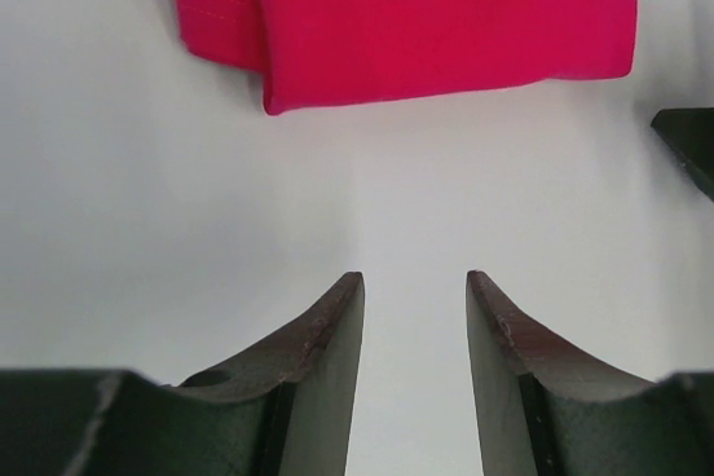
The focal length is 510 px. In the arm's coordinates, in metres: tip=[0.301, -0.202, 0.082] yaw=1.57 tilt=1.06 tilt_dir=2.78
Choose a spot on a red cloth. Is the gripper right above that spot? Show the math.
Red cloth: pixel (352, 7)
Spot straight below the gripper: (321, 279)
Error right in the picture ≈ -0.005 m (measured parallel to the ground, though from here the point appears right of the landing spot)
Error up in the picture ≈ 0.098 m
Picture right, in the arm's axes = (cos(yaw), sin(yaw)) = (cos(1.57), sin(1.57)) = (0.001, 1.000)
Picture up, in the arm's axes = (-sin(yaw), cos(yaw)) = (-1.000, 0.001)
Move = error right × picture right + error up × picture up = -0.005 × (0.001, 1.000) + 0.098 × (-1.000, 0.001) = (-0.098, -0.005) m
Target = tip + move = (0.301, -0.202) + (-0.098, -0.005) = (0.203, -0.207) m
Distance to move = √((-0.098)² + (-0.005)²) = 0.098 m
Lined up (within 0.02 m)? 0.098 ≥ 0.02, so no
